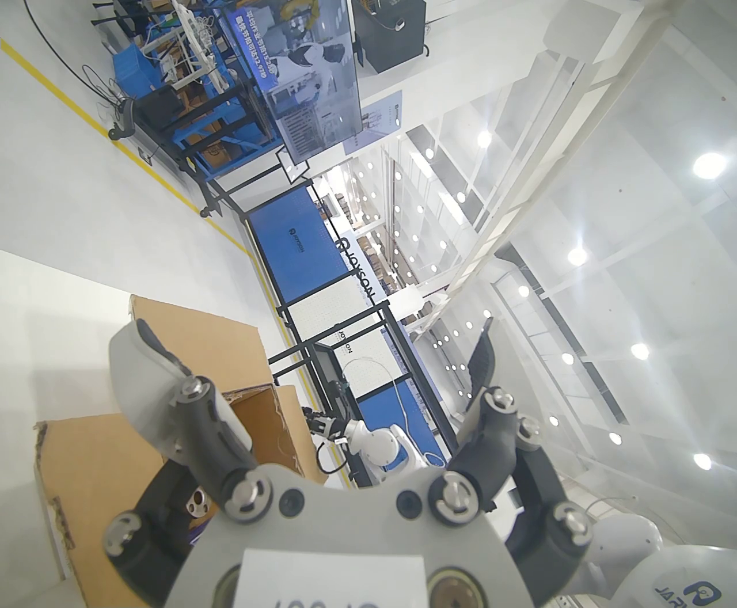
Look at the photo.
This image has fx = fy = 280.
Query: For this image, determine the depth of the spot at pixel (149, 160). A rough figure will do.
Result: About 82 in.
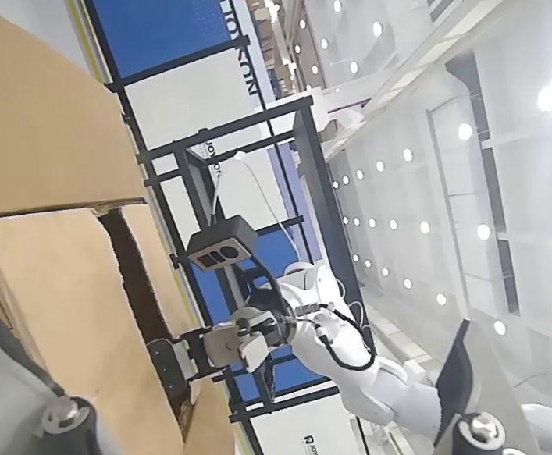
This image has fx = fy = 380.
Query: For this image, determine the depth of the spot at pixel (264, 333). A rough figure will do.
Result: About 14 in.
